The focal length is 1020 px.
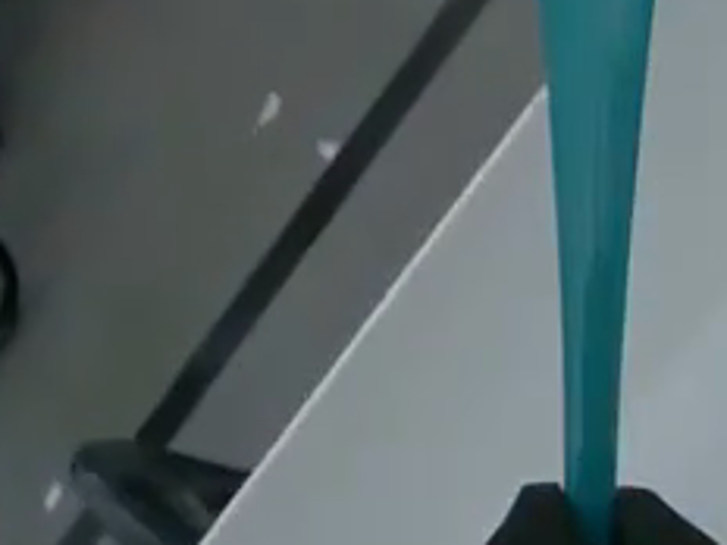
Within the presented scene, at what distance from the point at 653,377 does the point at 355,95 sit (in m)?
1.403

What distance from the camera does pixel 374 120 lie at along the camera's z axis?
1.542m

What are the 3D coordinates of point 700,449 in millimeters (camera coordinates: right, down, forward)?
(69, 36, 199)

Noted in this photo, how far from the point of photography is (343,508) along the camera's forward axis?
0.172m

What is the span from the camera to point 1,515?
68.76 inches

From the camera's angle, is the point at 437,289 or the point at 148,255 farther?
the point at 148,255

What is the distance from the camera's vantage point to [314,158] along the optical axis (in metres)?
1.584

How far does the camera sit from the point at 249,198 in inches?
64.57

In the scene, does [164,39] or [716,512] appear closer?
[716,512]

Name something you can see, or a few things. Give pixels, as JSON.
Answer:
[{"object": "blue-handled utensil", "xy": [596, 142]}]

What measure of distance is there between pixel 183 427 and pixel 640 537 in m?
1.520

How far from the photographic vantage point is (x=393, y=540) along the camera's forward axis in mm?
183

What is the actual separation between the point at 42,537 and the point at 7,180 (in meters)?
0.750

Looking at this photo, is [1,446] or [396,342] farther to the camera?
[1,446]

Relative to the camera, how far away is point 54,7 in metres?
2.221

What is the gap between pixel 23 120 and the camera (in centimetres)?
213.5

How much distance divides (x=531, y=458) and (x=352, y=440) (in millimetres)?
46

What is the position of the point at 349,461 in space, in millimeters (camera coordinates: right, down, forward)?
(-2, 31, 168)
